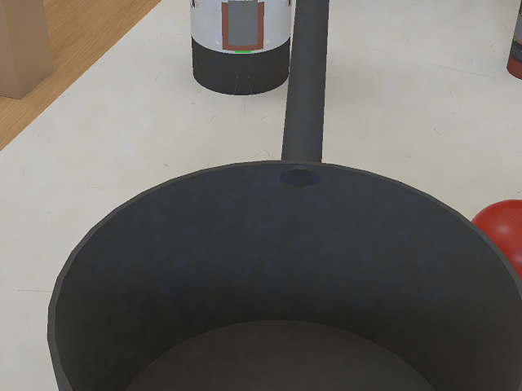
Please report the distance between the lens and the spot at pixel (441, 306). Measure in inches. A rough figure will do. Format: JSON
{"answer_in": 16}
What's the z-distance of the spot at pixel (63, 182) from the camera in inches? A rough figure will do. Format: JSON
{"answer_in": 23}
Range to the spot at pixel (363, 377) in inches? A rough figure will do. Format: JSON
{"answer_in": 18}
